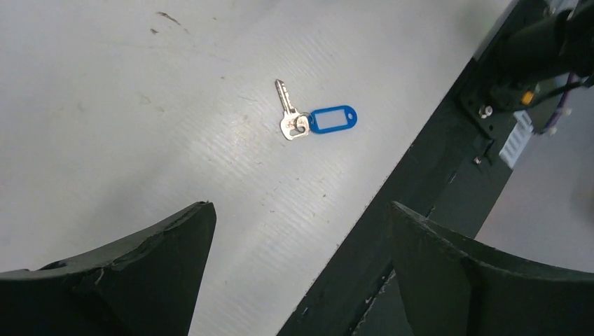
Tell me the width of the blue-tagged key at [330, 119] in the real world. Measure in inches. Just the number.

0.8

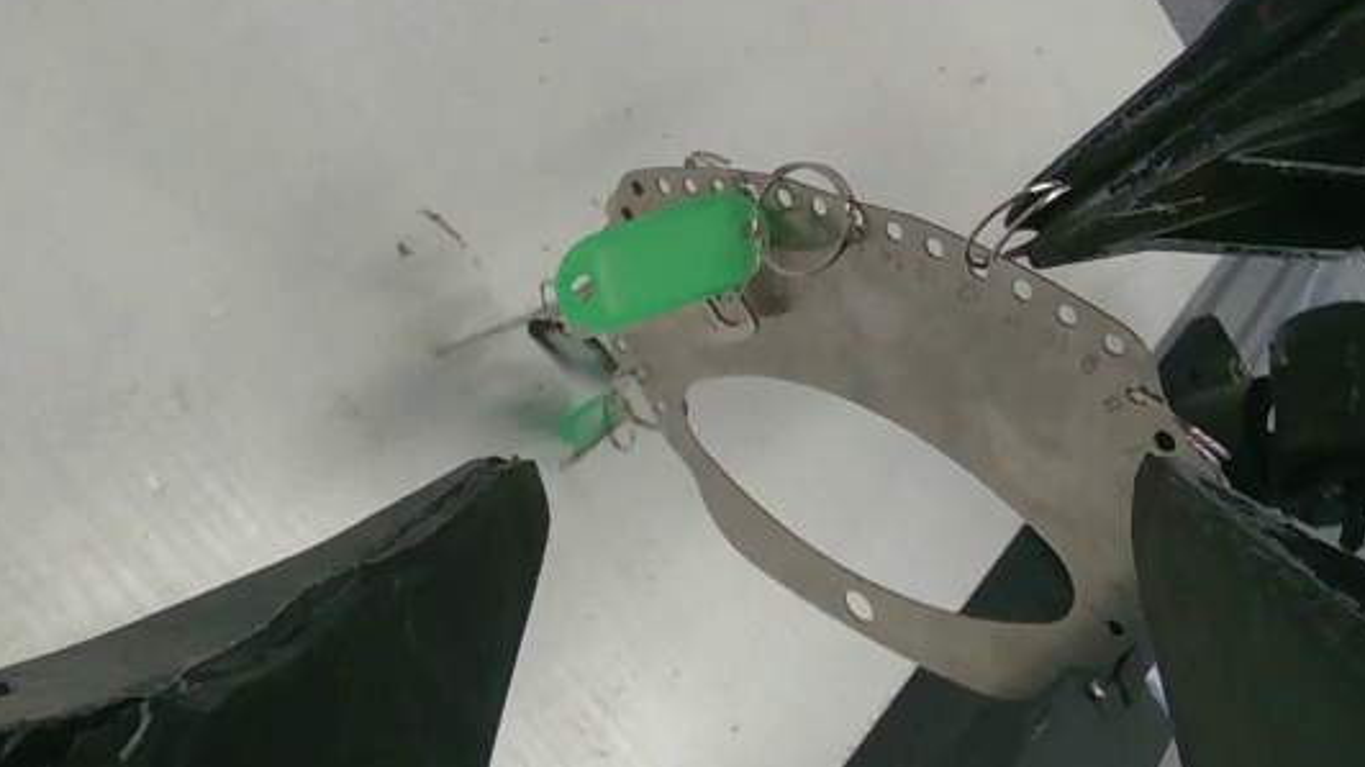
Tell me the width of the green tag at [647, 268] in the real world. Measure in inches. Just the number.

0.8

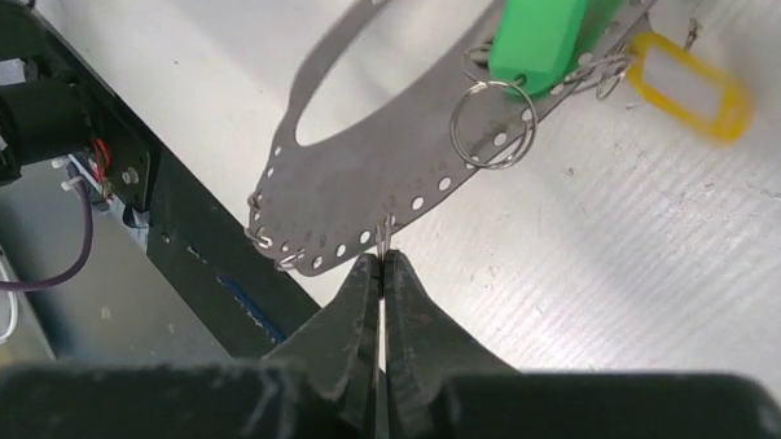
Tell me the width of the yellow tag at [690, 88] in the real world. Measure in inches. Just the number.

0.8

